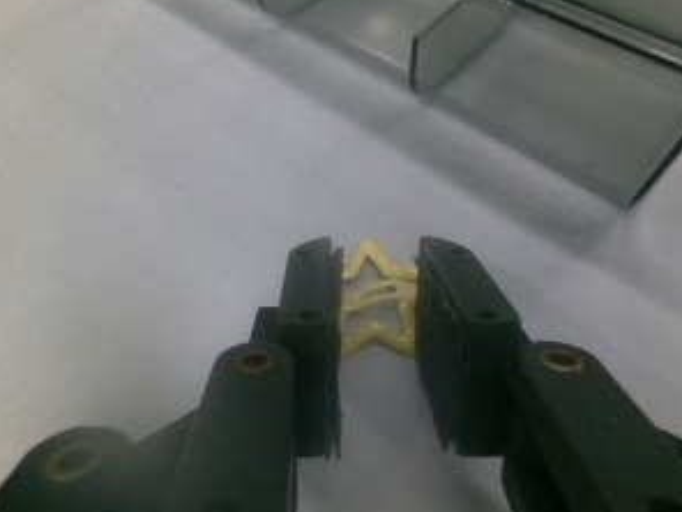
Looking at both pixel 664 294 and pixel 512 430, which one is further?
pixel 664 294

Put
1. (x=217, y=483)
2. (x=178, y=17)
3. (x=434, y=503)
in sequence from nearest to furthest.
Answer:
(x=217, y=483) → (x=434, y=503) → (x=178, y=17)

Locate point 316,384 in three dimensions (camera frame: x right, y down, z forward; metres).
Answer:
(-0.004, 0.018, 0.072)

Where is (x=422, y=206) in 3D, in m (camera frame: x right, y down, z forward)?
(0.020, -0.012, 0.126)

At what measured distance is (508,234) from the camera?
120 millimetres

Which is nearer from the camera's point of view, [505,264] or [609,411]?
[609,411]

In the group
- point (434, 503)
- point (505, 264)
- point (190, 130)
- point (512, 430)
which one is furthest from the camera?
point (190, 130)

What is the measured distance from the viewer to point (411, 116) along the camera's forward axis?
0.462ft

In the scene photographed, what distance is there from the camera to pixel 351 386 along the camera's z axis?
103 mm

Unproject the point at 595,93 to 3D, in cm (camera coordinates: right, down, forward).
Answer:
(7.1, -4.5, 13.9)

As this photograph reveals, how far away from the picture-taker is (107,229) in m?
0.126

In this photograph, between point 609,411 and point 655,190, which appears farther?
point 655,190

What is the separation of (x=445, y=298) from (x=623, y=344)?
0.052m

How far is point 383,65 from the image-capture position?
0.498ft

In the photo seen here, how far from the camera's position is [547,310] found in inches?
4.34

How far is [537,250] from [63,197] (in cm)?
12.2

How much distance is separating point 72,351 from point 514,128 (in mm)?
122

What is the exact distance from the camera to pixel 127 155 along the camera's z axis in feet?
0.456

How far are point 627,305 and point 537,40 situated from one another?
3.44 inches

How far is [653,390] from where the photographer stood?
10.0cm

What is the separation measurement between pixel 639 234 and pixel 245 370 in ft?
0.330

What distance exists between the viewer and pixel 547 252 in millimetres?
117

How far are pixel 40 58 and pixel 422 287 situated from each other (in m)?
0.154
